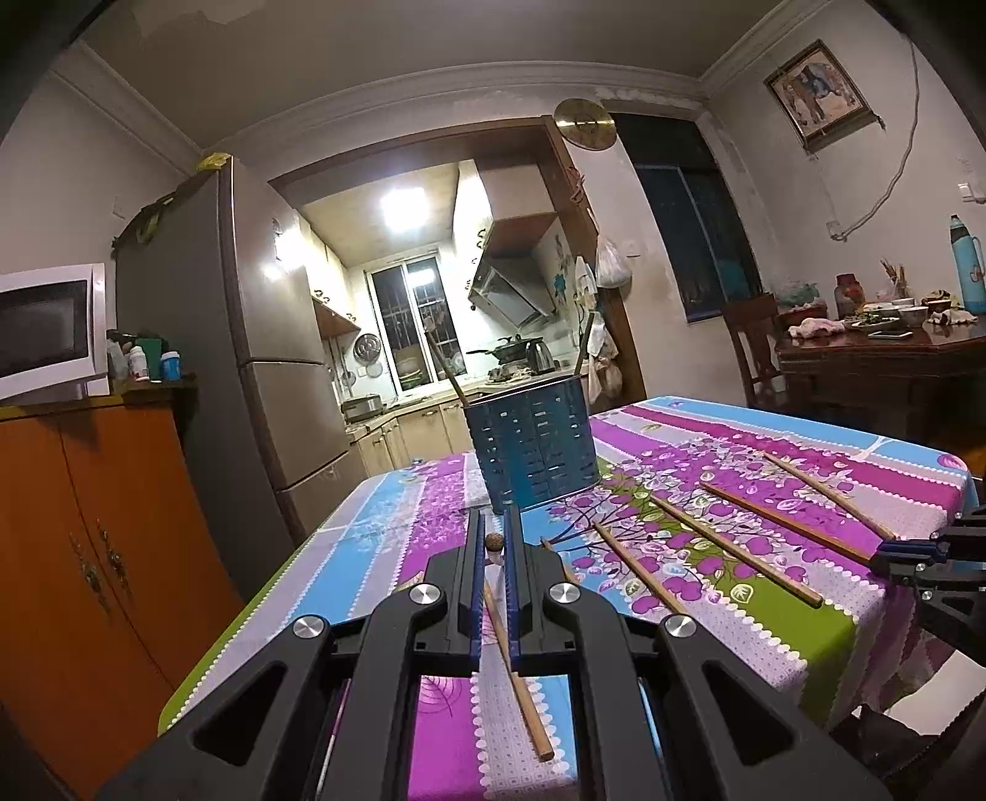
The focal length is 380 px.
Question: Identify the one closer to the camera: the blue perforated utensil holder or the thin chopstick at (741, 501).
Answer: thin chopstick

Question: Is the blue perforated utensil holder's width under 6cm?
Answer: No

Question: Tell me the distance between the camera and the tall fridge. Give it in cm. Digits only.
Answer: 82.0

